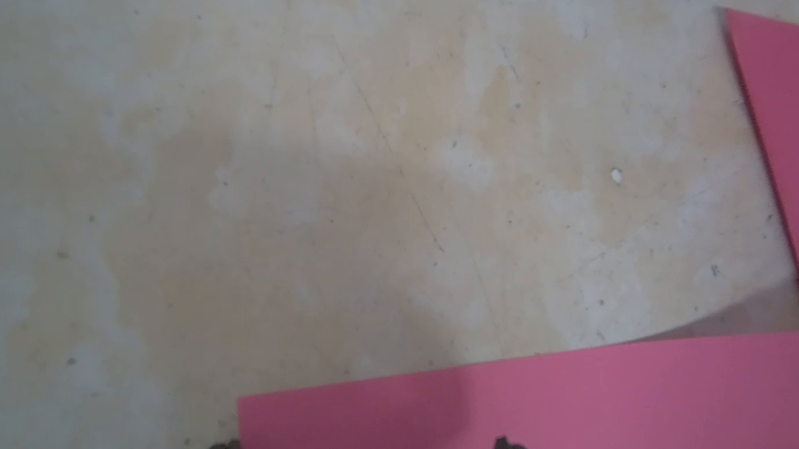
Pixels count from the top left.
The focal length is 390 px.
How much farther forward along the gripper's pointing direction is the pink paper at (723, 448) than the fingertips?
1.6 cm

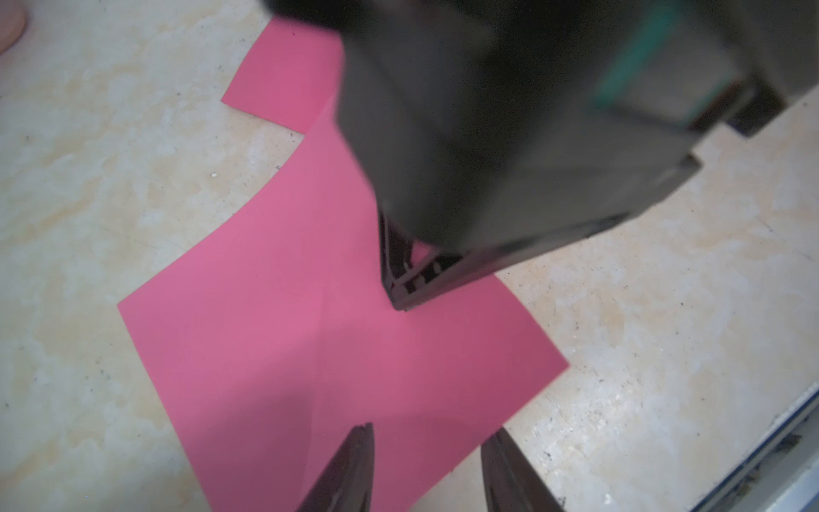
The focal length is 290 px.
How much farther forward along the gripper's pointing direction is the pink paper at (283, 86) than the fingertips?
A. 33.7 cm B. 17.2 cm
B

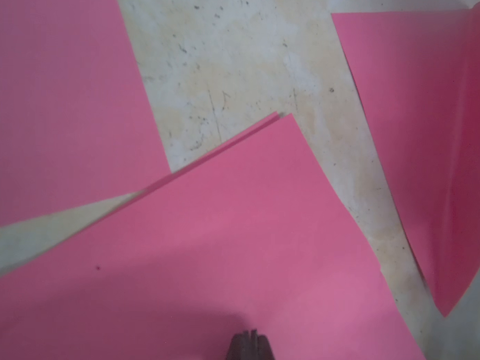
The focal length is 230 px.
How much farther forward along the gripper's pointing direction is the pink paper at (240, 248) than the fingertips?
1.5 cm

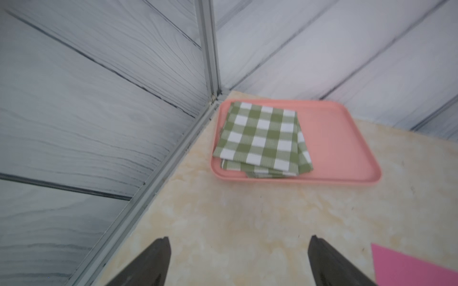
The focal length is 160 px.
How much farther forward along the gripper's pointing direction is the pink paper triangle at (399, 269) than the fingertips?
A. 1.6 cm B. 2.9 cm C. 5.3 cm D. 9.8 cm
C

